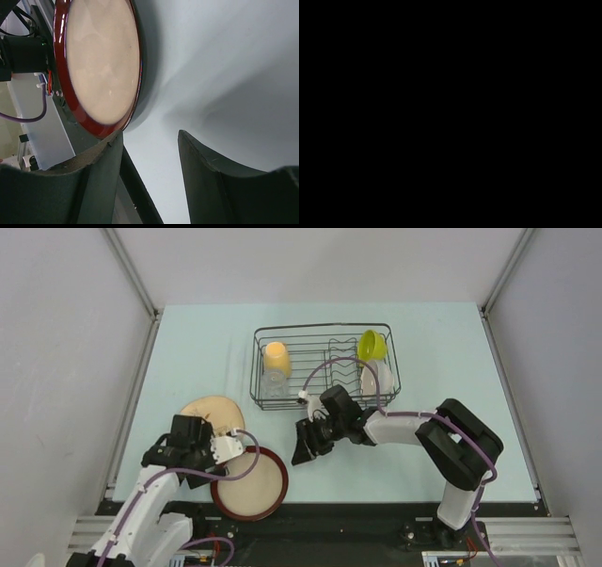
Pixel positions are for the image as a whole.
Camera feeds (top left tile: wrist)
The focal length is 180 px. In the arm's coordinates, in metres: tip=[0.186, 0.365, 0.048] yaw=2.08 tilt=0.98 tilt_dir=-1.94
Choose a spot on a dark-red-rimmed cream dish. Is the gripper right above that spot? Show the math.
Dark-red-rimmed cream dish: pixel (100, 65)
Where the gripper would land: (176, 125)
Gap right in the image ≈ -0.111 m
Gap up in the image ≈ 0.061 m
Image right, in the arm's axes = (cos(yaw), sin(yaw)) = (cos(2.08), sin(2.08)) = (-0.487, 0.873)
Image up, in the arm's axes = (-sin(yaw), cos(yaw)) = (-0.873, -0.487)
Move = gap right * image right + gap up * image up = -0.111 * (-0.487, 0.873) + 0.061 * (-0.873, -0.487) = (0.001, -0.127) m
New position = tip + move = (0.186, 0.365) + (0.001, -0.127) = (0.187, 0.238) m
Distance to move = sqrt(0.001^2 + (-0.127)^2) = 0.127 m
Lined up (within 0.02 m)? 0.127 >= 0.02, so no
